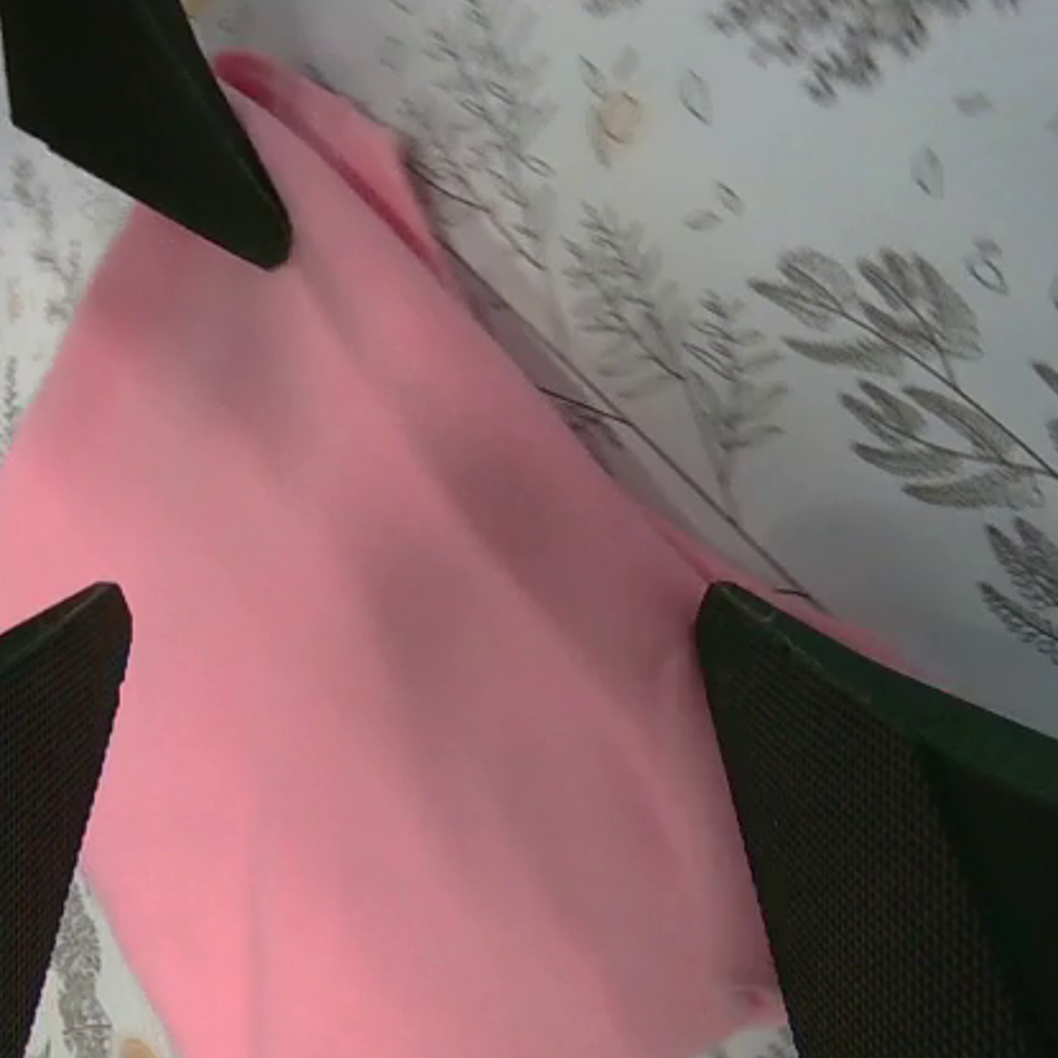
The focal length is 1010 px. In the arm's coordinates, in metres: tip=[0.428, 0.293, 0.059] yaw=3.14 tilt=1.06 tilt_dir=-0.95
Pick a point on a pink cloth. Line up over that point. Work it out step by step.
Pink cloth: pixel (411, 832)
Going straight down, the gripper lands at: (557, 575)
Gap right in the image ≈ -0.032 m
Gap up in the image ≈ -0.055 m
Image right, in the arm's axes = (cos(yaw), sin(yaw)) = (cos(3.14), sin(3.14)) = (-1.000, 0.002)
Image up, in the arm's axes = (-sin(yaw), cos(yaw)) = (-0.002, -1.000)
Move = gap right * image right + gap up * image up = -0.032 * (-1.000, 0.002) + (-0.055) * (-0.002, -1.000) = (0.032, 0.055) m
Goal = tip + move = (0.428, 0.293) + (0.032, 0.055) = (0.460, 0.348) m
Distance to move = sqrt(0.032^2 + 0.055^2) = 0.064 m
Lined up already (within 0.02 m)? 0.064 >= 0.02, so no
